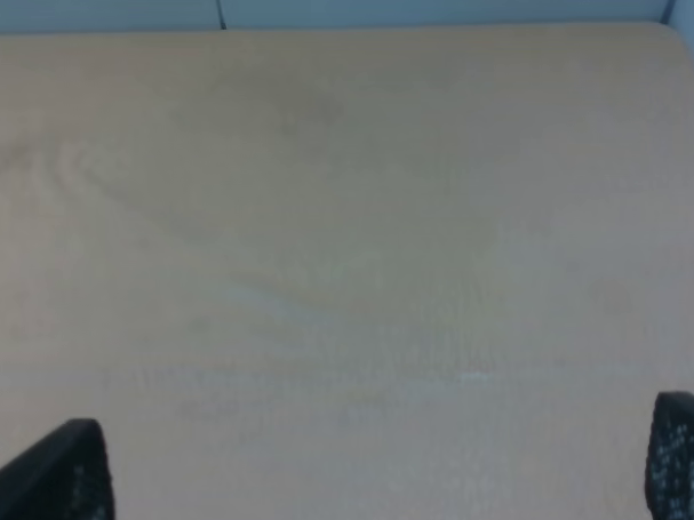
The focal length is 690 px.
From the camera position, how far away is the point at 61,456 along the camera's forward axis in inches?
3.56

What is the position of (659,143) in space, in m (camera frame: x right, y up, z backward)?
(0.266, 0.100, -0.599)

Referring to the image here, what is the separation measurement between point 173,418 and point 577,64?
1.664ft

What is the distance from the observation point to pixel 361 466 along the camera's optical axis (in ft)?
1.30

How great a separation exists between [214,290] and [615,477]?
277mm

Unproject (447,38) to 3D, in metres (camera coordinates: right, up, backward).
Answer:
(0.102, 0.225, -0.711)

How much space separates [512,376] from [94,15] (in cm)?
54.8

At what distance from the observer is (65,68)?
26.15 inches

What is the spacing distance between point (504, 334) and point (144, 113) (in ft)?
1.21

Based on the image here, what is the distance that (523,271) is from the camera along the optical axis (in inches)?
19.60

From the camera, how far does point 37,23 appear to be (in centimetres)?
70.8

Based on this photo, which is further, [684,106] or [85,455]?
[684,106]

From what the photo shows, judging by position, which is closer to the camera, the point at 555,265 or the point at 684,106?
the point at 555,265

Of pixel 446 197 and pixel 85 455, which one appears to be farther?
pixel 446 197

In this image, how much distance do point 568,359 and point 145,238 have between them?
1.013 feet

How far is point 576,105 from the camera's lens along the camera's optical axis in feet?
2.08

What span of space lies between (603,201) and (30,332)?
0.43m

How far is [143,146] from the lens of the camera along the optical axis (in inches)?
23.15

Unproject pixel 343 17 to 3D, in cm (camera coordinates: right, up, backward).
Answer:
(-0.4, 24.9, -72.1)

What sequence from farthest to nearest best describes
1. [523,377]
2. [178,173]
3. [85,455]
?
[178,173] > [523,377] > [85,455]

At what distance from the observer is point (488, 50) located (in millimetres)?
696

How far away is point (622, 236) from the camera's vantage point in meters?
0.52

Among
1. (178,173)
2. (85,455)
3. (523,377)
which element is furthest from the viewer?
(178,173)
